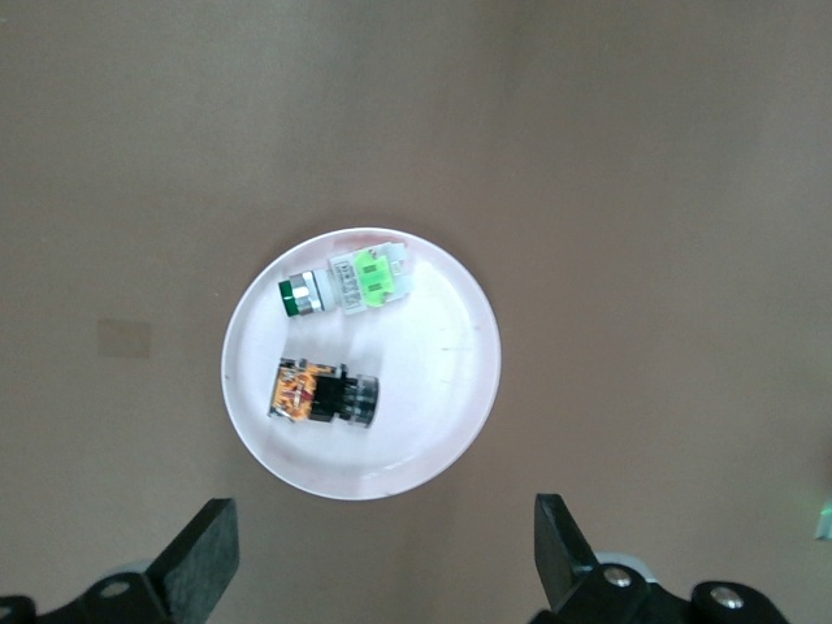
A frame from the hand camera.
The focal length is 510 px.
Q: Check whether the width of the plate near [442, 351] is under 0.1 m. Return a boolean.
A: False
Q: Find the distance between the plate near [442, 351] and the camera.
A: 0.360 m.
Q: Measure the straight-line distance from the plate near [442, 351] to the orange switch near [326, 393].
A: 0.090 m.
